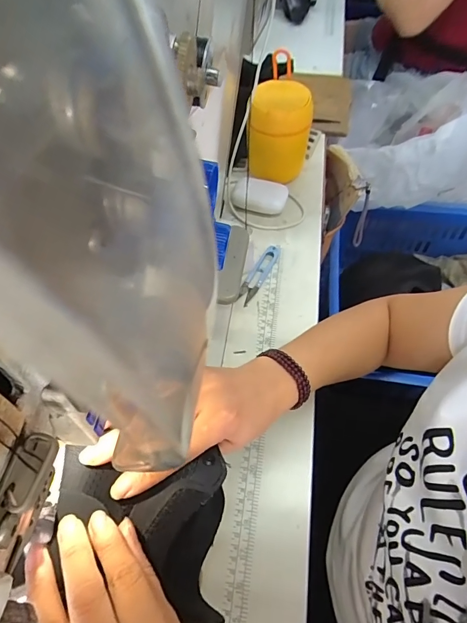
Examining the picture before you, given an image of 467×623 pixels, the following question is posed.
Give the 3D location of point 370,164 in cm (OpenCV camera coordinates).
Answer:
(27.5, -29.3, 76.9)

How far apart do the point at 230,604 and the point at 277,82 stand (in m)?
0.616

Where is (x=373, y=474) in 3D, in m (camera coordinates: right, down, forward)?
(0.164, 0.191, 0.451)

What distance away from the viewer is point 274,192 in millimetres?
586

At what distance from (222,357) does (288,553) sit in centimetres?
21.1

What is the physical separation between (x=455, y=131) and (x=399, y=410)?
0.495m

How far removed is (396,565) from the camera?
0.904 ft

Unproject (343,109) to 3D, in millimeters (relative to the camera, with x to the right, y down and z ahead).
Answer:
(202, -370, 705)

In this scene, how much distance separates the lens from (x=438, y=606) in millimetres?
236

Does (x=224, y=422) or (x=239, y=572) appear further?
(x=239, y=572)

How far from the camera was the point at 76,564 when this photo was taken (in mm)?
186

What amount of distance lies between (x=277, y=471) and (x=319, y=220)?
36.5 centimetres

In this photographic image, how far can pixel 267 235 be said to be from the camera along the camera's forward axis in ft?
1.861

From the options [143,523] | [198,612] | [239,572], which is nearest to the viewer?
[143,523]

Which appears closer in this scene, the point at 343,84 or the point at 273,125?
the point at 273,125

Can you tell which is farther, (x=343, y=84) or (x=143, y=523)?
(x=343, y=84)

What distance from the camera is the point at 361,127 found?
0.992m

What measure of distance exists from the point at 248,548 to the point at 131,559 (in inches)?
7.99

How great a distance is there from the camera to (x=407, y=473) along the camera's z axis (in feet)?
1.046

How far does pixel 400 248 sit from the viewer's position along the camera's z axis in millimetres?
924

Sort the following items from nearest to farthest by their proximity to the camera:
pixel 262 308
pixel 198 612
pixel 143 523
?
pixel 143 523
pixel 198 612
pixel 262 308

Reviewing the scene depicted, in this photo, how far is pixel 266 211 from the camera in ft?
1.906

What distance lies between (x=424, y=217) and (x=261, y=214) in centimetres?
45.8
